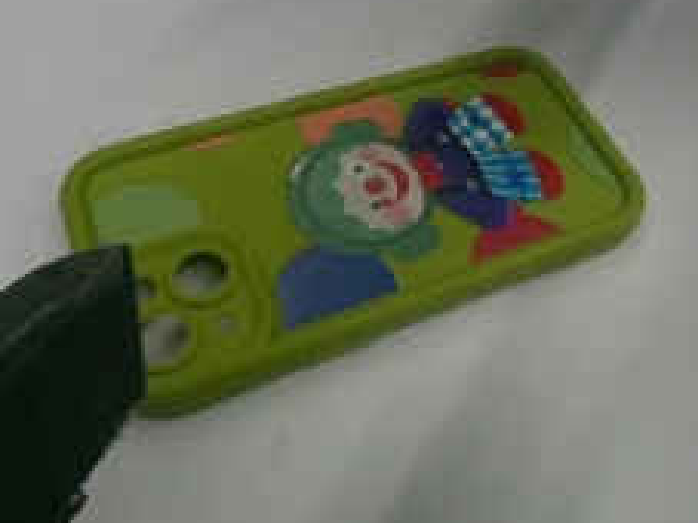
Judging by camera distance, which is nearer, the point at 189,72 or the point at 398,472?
the point at 398,472

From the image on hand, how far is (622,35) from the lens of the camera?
23.5cm

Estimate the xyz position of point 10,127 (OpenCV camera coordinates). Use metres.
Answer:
(-0.099, -0.040, 0.203)

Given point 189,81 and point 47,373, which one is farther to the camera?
point 189,81

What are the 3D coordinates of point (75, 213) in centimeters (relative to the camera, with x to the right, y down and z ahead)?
(-6.8, -1.2, 17.3)

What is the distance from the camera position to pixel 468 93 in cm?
20.1

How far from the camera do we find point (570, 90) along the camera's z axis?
201mm

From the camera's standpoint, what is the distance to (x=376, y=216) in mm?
177

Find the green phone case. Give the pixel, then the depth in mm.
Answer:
[355,216], 177 mm

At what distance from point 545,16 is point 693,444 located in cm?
15.7

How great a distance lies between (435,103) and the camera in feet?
0.65

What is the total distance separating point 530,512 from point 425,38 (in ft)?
0.51

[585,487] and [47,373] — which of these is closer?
[47,373]

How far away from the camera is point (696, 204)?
0.645 feet

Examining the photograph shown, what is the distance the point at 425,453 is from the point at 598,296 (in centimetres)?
6.5

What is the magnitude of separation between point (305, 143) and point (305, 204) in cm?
2.1

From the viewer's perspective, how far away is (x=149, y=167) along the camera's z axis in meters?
0.18

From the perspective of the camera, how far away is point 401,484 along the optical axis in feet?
0.51
